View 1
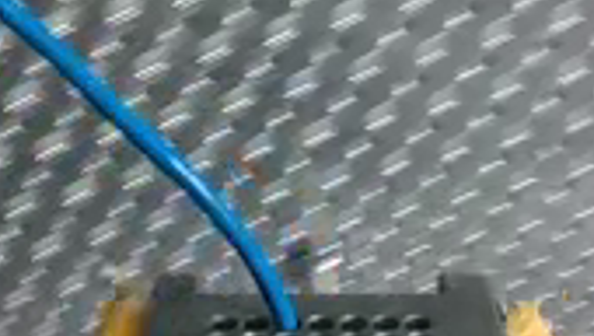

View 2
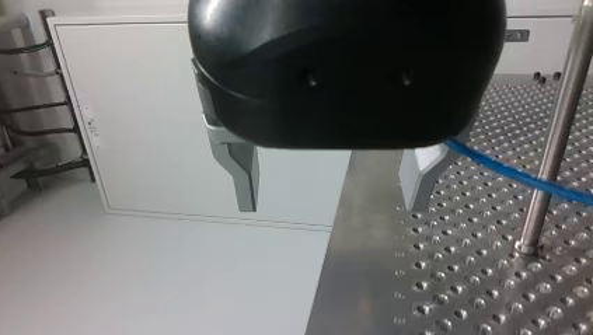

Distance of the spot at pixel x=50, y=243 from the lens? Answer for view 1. 13.7 in
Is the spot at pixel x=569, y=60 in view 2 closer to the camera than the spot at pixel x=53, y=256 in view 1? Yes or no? Yes
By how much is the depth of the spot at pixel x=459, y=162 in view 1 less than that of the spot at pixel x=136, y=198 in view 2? 48.4 in
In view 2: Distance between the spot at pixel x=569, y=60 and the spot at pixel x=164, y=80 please 49.0 in
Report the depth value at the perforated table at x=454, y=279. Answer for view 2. 10.3 in
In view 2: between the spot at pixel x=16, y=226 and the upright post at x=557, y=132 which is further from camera The spot at pixel x=16, y=226
